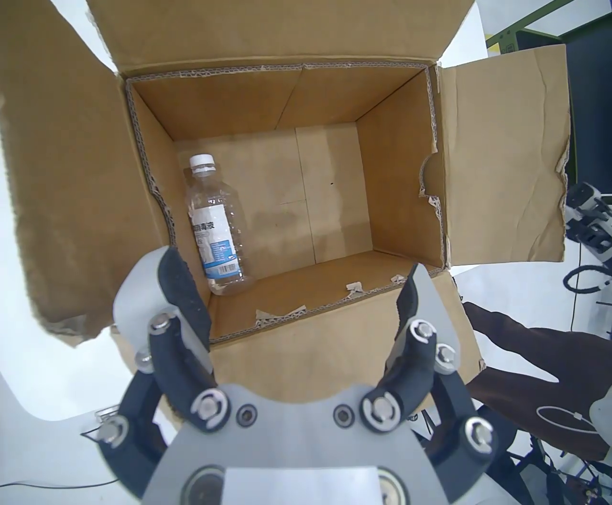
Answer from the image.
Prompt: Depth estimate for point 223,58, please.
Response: 178 millimeters

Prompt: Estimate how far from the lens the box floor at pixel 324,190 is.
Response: 380 millimeters

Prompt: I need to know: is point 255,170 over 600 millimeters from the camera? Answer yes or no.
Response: No

